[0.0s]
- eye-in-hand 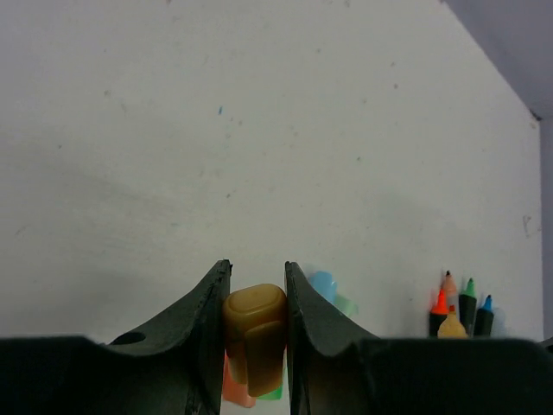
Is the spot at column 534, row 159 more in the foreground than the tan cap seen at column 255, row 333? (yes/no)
no

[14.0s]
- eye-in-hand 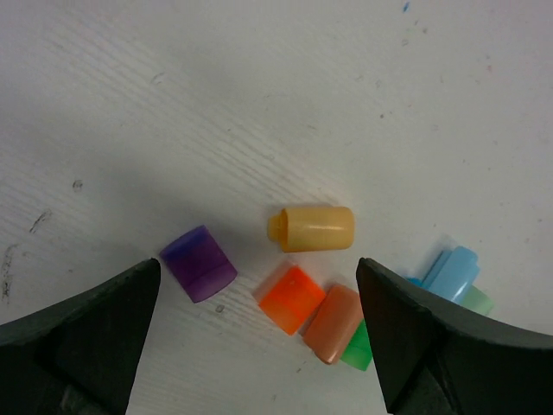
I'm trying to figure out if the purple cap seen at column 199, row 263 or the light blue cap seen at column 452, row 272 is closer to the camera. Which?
purple cap

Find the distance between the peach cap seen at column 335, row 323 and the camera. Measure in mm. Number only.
185

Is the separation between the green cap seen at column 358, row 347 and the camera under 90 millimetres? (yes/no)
no

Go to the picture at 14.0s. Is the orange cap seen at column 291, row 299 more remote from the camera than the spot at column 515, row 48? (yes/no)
no

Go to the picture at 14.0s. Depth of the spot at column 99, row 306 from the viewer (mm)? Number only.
94

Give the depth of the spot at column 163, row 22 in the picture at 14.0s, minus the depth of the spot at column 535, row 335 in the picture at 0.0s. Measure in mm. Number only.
-453

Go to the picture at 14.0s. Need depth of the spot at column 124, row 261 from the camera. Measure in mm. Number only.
163

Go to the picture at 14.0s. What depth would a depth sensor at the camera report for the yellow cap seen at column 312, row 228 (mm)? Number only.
172

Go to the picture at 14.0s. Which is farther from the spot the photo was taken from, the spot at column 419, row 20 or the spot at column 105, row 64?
spot at column 419, row 20

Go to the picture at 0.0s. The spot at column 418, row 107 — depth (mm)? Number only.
428

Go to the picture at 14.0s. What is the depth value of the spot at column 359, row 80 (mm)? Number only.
190

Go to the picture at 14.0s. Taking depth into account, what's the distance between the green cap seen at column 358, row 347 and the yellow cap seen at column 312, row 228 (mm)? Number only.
82

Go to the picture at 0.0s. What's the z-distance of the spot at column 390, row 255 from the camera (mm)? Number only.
364

